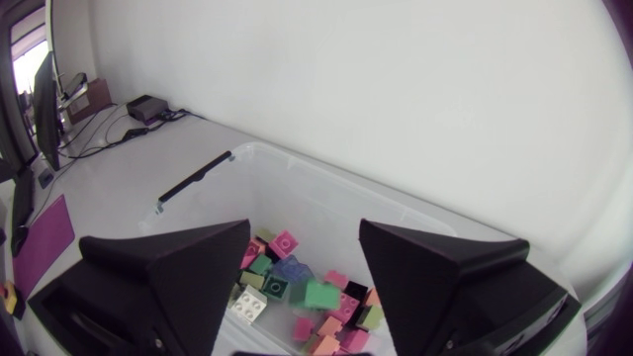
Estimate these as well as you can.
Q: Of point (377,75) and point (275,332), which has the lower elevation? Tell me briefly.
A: Of point (377,75) and point (275,332), point (275,332) is lower.
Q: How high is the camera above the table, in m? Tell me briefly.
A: The lens's height over the table is 0.339 meters.
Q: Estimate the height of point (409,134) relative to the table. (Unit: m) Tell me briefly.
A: Point (409,134) is 0.136 meters above the table.
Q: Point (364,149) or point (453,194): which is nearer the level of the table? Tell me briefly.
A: Of point (364,149) and point (453,194), point (453,194) is lower.
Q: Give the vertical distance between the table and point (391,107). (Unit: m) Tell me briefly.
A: Relative to the table, the height of point (391,107) is 0.181 meters.
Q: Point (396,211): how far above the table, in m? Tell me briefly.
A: Point (396,211) is 0.177 meters above the table.
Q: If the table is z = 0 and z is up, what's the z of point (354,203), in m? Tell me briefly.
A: Measured up from the table, point (354,203) is at 0.163 meters.
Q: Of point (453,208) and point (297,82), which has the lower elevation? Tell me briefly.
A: The one that's lower is point (453,208).
